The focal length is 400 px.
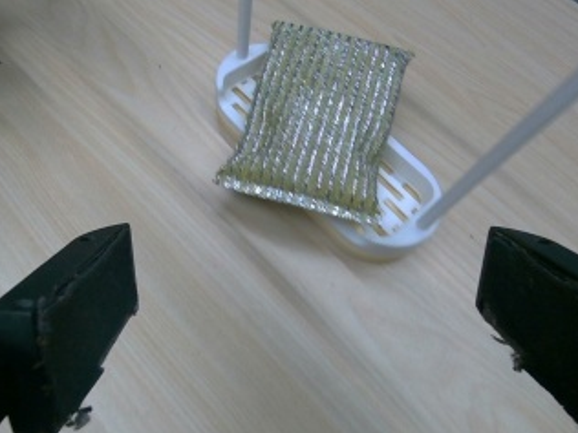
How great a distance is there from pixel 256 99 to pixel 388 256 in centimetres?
12.0

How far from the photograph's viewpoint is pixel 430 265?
24.2 cm

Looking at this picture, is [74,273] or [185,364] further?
[185,364]

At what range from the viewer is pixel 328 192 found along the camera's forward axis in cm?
21.5

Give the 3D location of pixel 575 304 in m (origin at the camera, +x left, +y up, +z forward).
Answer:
(-0.049, -0.015, 0.070)

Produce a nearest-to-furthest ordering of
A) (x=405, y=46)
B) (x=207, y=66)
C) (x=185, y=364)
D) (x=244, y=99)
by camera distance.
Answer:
(x=185, y=364), (x=244, y=99), (x=207, y=66), (x=405, y=46)

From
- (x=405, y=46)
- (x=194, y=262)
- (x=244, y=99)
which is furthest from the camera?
(x=405, y=46)

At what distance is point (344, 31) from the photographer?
319 millimetres

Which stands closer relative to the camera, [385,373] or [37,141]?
[385,373]

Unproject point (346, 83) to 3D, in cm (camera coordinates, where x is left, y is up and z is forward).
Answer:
(-3.4, 8.0, 24.0)

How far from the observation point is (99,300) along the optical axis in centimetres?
7.6

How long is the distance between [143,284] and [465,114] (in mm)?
252

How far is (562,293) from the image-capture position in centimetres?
7.2

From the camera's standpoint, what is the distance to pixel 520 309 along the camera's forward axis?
8.3 cm

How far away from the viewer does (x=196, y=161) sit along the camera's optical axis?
0.825 ft

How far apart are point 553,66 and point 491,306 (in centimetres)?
32.8

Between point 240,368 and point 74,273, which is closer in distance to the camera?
point 74,273

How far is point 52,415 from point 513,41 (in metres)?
0.400

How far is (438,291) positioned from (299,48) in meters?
0.169

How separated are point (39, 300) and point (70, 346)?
0.011m

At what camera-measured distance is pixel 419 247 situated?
0.247 m

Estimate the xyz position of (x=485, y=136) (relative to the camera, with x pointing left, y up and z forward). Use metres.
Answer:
(-0.141, 0.058, 0.292)

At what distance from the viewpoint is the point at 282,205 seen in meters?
0.246
